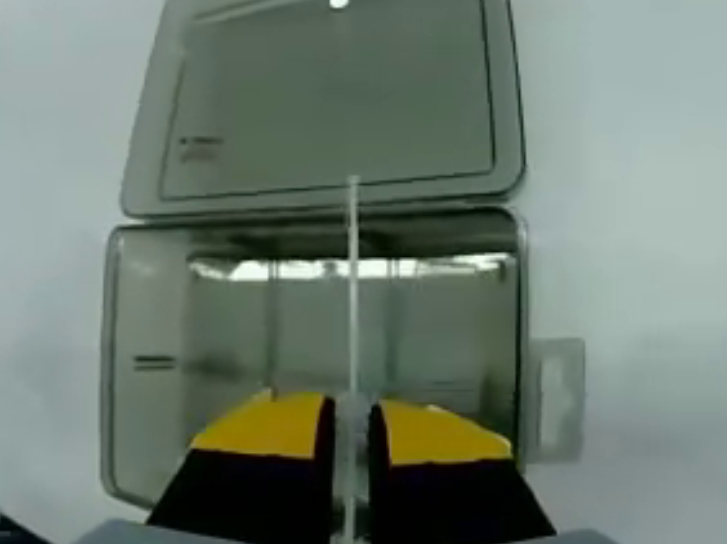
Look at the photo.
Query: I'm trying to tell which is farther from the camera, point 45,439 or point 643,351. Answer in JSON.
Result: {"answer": "point 45,439"}
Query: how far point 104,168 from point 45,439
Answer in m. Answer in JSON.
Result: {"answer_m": 0.170}
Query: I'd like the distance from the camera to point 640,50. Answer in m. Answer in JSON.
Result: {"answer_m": 0.179}
